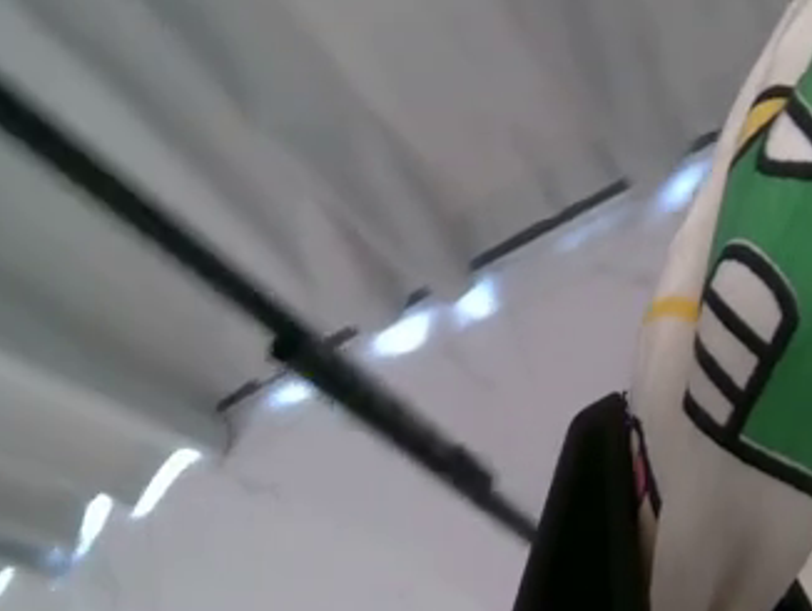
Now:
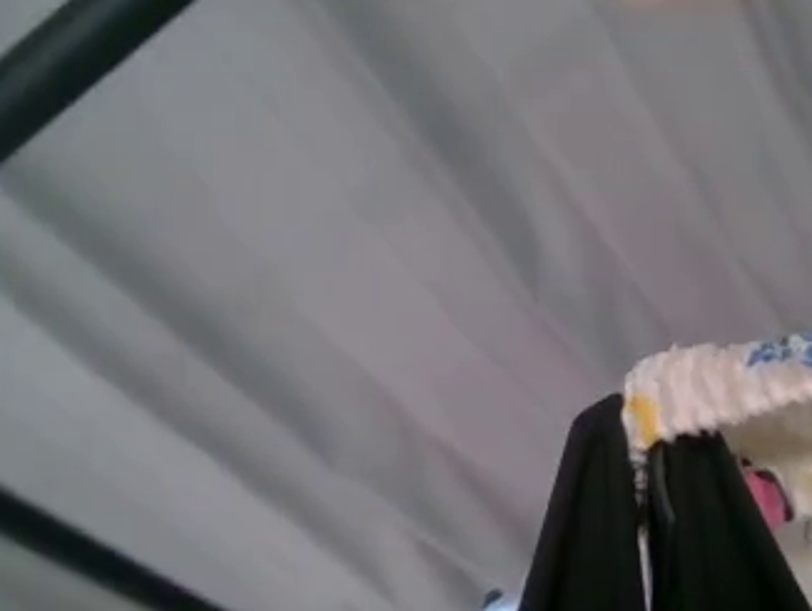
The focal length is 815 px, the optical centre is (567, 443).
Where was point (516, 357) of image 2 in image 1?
[471, 24]
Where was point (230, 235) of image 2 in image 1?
out of view
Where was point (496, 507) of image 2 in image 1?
[429, 200]
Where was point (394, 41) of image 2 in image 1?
out of view
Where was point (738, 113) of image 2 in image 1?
out of view
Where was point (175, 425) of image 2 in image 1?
[63, 33]
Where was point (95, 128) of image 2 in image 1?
out of view
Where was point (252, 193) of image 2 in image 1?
out of view
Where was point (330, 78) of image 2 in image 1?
out of view
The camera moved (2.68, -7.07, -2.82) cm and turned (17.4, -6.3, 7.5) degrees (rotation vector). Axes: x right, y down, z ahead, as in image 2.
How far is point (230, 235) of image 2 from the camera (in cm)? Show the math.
Same point in image 1: out of view, so can't triangulate
Depth ≈ 101.4 cm
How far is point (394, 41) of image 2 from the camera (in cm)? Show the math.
Same point in image 1: out of view, so can't triangulate
Depth ≈ 96.6 cm
